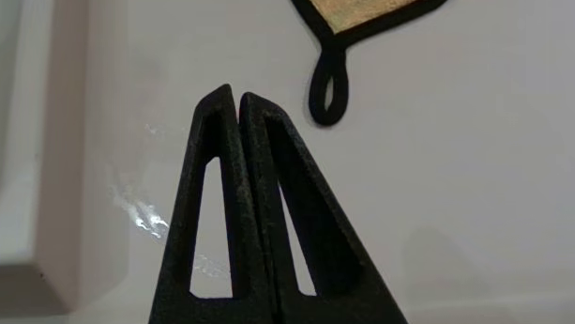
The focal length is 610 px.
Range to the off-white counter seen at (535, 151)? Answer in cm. 31.0
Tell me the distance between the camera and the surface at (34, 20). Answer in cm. 24.9
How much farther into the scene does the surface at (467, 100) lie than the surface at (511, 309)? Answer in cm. 4.7
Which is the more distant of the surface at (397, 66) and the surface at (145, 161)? surface at (397, 66)
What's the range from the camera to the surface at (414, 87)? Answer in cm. 32.2
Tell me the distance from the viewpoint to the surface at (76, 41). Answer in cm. 28.8
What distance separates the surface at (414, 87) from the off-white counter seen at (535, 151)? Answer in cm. 6.4
